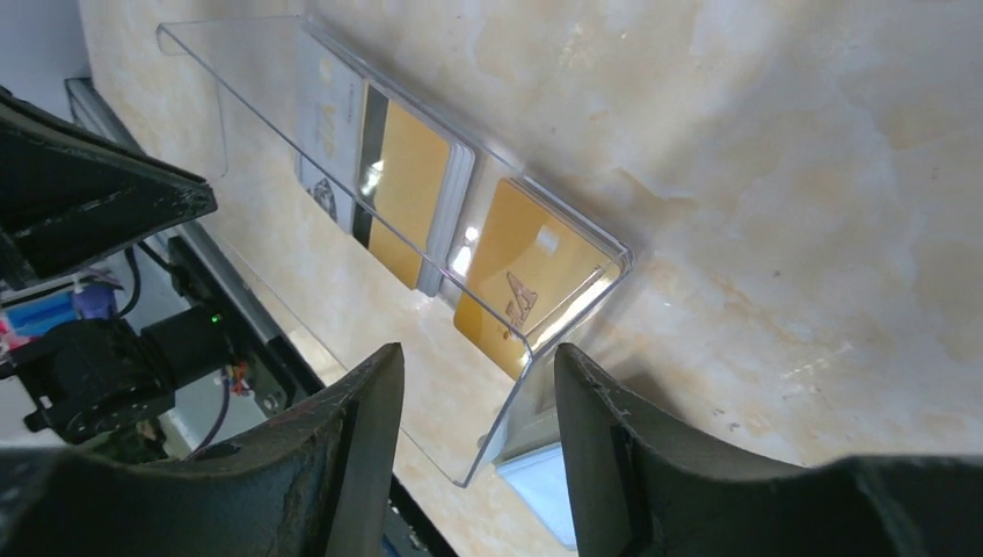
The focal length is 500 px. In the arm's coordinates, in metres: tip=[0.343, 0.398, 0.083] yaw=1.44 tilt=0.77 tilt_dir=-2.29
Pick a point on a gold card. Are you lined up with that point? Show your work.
Gold card: pixel (537, 261)
Going straight down, the gripper lands at: (572, 285)
Gap right in the picture ≈ -0.016 m
Gap up in the picture ≈ 0.006 m
Picture right, in the arm's axes = (cos(yaw), sin(yaw)) = (cos(1.44), sin(1.44)) = (0.130, 0.991)
Picture up, in the arm's axes = (-sin(yaw), cos(yaw)) = (-0.991, 0.130)
Move = gap right × picture right + gap up × picture up = -0.016 × (0.130, 0.991) + 0.006 × (-0.991, 0.130) = (-0.008, -0.015) m
New position = tip + move = (0.343, 0.398) + (-0.008, -0.015) = (0.335, 0.383) m
Distance to move = √((-0.008)² + (-0.015)²) = 0.017 m
Lined up (within 0.02 m)? 0.017 < 0.02, so yes
